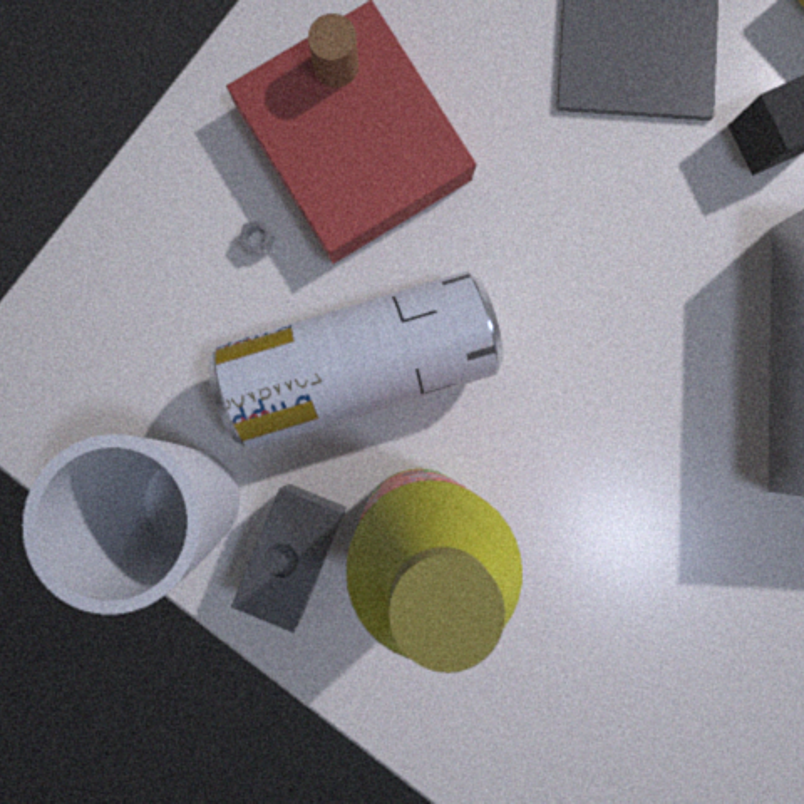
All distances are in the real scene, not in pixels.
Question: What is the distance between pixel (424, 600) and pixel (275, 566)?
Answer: about 16.0 centimetres

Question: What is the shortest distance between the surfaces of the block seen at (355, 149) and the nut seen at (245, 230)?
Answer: about 1.9 centimetres

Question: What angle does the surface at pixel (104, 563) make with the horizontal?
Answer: about 86°

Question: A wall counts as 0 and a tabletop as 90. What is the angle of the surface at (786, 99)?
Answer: about 90°

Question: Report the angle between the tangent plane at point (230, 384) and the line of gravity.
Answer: about 84°

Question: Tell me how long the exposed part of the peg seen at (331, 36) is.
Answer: about 2.4 centimetres

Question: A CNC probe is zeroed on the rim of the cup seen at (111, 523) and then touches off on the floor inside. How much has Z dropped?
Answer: about 8.9 centimetres

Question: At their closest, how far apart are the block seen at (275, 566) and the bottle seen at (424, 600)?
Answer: about 0.9 centimetres

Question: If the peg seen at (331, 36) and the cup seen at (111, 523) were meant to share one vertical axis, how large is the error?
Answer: about 23.7 centimetres

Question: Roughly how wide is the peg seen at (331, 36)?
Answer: about 2.3 centimetres

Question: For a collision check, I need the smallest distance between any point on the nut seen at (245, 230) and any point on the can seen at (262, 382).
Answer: about 4.9 centimetres

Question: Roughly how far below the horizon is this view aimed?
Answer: about 86°

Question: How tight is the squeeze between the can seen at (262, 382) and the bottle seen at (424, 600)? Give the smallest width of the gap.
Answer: about 3.3 centimetres

